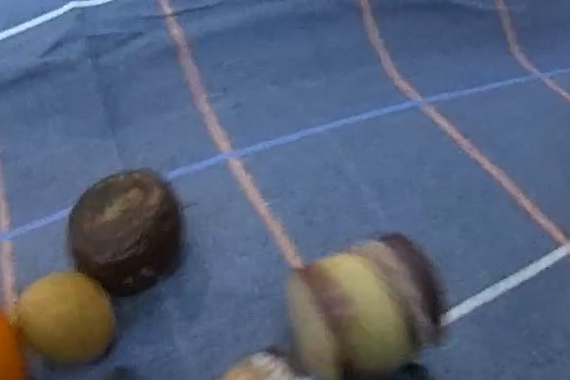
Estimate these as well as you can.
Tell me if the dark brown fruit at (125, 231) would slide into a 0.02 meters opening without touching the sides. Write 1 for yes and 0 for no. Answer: 0
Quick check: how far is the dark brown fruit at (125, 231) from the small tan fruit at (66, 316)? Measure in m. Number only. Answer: 0.029
